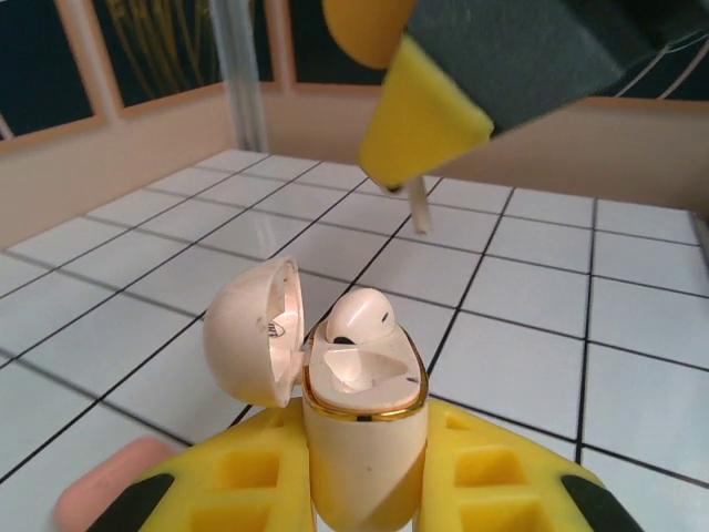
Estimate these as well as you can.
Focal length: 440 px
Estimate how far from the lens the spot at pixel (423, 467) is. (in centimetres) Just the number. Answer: 7.2
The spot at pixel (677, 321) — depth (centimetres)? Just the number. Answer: 34.8
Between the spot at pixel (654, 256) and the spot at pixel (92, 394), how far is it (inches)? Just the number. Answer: 20.1
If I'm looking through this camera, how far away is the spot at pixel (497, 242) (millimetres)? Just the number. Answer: 469
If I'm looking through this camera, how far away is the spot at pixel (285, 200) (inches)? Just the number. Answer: 23.1
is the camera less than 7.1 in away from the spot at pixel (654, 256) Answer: no
